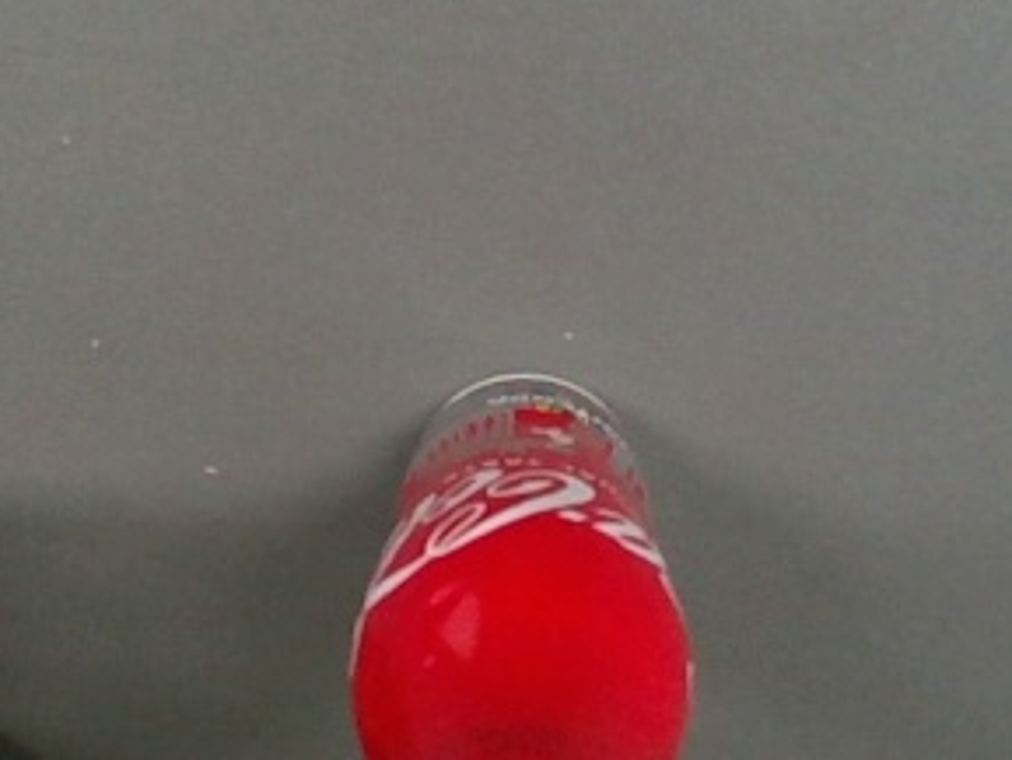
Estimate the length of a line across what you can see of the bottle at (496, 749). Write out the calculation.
Real size ≈ 4.2 cm
Edges: (365, 749), (677, 749)
Size in pixels = 677 − 365 = 312 px
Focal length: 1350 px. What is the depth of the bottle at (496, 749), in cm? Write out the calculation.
Distance = focal length × real size / size in pixels = 1350 × 4.2 / 312 = 18.2 cm
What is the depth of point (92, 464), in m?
0.31
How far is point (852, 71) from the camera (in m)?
0.29
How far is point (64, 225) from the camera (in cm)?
29.8
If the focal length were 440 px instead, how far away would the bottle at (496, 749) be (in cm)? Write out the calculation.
Distance = focal length × real size / size in pixels = 440 × 4.2 / 312 = 5.9 cm
